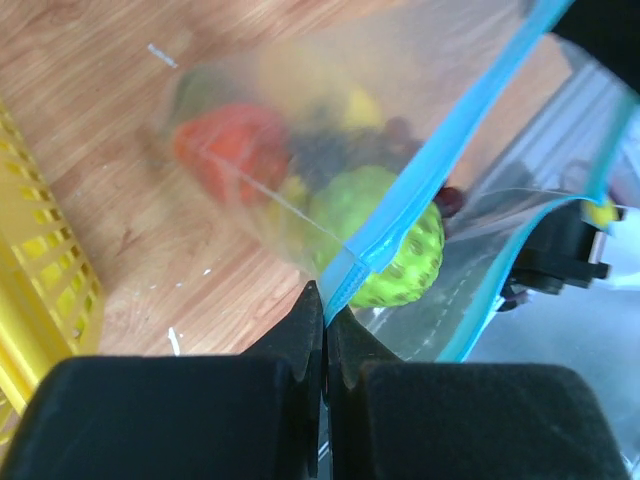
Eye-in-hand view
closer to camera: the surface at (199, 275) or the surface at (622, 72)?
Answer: the surface at (622, 72)
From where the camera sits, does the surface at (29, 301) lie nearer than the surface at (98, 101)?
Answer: yes
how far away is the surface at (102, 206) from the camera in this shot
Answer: about 12.6 inches
